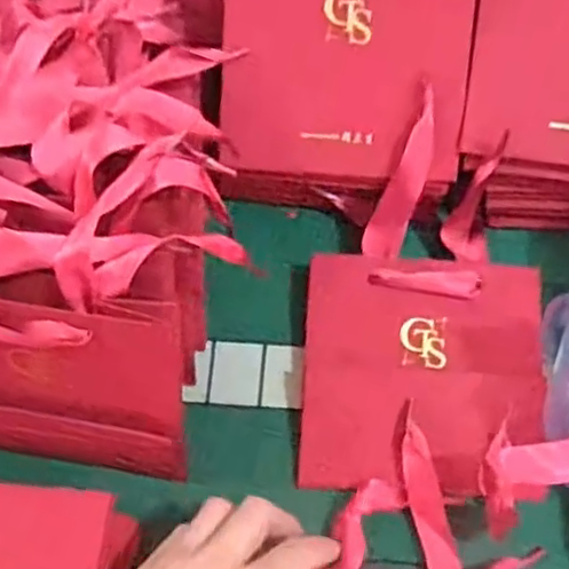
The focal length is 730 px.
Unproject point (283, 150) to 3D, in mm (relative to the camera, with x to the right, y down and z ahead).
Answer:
(0, -78, 440)

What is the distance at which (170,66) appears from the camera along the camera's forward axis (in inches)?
15.96

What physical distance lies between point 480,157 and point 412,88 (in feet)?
0.18

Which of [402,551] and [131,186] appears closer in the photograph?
[131,186]

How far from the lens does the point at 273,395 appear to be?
430 mm

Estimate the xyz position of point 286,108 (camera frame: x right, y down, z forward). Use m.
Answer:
(0.002, -0.102, 0.440)

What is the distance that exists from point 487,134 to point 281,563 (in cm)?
26.5

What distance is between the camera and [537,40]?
1.396ft

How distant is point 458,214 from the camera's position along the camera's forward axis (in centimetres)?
45.4

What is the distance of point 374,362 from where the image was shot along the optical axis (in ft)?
1.39

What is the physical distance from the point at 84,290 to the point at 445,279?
222mm

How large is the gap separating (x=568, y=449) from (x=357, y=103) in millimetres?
227

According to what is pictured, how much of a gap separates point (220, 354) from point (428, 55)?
0.691ft

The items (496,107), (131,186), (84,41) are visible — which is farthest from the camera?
(496,107)

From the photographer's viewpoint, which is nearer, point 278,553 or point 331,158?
point 278,553

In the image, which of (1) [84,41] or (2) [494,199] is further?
(2) [494,199]

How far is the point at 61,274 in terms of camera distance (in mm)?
313

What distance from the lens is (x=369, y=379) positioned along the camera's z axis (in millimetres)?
419

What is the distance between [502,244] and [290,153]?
147 mm

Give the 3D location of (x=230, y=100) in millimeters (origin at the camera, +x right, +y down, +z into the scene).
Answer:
(-31, -106, 439)

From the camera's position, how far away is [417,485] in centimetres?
39.4

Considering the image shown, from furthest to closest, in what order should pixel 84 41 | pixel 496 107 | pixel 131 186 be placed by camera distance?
1. pixel 496 107
2. pixel 84 41
3. pixel 131 186

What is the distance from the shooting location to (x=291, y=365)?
0.44m
